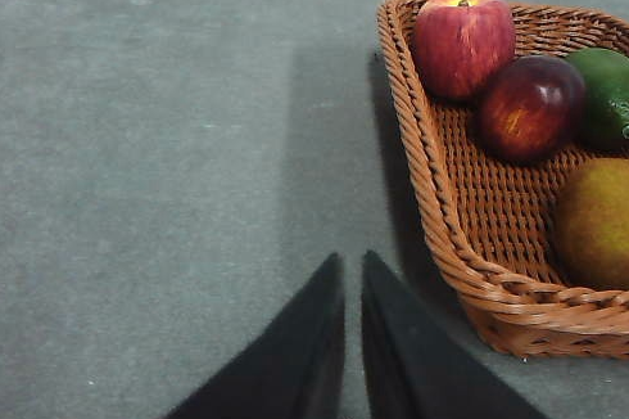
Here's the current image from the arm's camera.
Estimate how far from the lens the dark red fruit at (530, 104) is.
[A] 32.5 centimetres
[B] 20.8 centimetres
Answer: A
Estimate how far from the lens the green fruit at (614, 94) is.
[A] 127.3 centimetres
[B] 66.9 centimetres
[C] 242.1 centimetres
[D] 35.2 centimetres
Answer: D
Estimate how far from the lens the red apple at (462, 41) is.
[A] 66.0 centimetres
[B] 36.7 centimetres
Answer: B
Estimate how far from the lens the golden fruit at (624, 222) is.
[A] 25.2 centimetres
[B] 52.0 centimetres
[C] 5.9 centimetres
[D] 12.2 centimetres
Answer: A
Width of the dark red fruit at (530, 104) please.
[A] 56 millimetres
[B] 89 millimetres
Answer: A
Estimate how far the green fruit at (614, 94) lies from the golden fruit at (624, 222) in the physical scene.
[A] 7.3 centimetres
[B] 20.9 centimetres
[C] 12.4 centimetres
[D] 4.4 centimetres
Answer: C
